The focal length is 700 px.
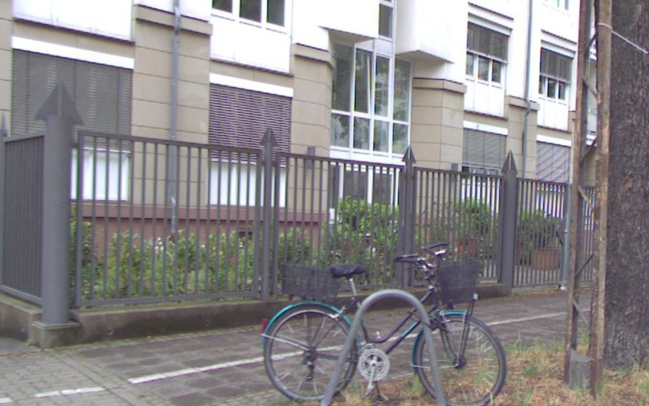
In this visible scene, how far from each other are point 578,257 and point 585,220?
300 millimetres

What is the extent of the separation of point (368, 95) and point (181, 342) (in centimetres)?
1234

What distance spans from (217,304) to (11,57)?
22.8 feet

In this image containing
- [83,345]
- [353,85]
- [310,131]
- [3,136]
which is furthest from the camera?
[353,85]

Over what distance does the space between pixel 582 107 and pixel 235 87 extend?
10.7m

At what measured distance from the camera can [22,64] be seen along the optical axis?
12507 millimetres

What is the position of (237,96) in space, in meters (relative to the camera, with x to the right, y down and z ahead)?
(-2.15, -2.57, 17.95)

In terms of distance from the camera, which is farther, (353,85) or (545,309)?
(353,85)

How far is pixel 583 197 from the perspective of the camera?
5.49m

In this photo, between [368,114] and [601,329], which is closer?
[601,329]

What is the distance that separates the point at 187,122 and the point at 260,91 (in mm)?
1937

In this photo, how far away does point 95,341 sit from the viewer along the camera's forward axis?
7005 millimetres

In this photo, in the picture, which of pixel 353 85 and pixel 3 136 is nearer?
pixel 3 136

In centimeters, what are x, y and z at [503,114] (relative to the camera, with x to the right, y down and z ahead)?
(546, -259, 2117)

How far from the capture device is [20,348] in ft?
22.0

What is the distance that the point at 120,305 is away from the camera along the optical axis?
746 cm

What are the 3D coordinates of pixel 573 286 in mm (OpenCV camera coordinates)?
(1997, 637, 5464)

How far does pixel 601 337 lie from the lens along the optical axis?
6.03m

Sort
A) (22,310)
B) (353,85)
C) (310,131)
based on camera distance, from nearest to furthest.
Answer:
1. (22,310)
2. (310,131)
3. (353,85)

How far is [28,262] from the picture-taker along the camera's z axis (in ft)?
25.2

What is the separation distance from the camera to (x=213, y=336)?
7.47m

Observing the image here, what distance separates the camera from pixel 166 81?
1412 centimetres

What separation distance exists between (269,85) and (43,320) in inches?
375
